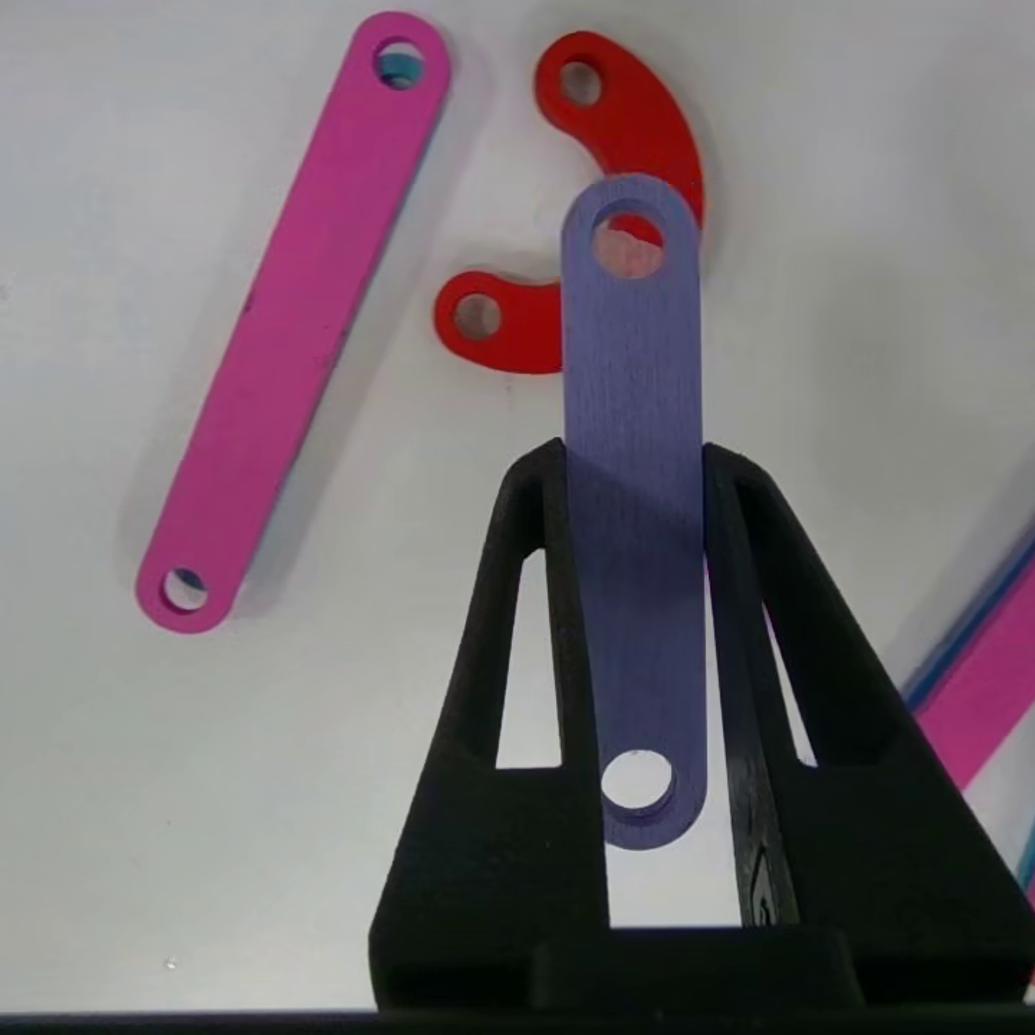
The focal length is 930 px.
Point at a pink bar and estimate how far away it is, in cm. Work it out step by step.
Location: (375, 127)
Opposite edges: (243, 303), (341, 343)
Size in the image = √((341 - 243)² + (343 - 303)²) = 106 px
Physical size ≈ 2.1 cm
Distance from the camera = focal length × physical size / size in the image = 930 × 2.1 / 106 = 18.4 cm
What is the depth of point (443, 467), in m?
0.199
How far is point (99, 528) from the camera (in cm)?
19.7
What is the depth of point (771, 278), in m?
0.197
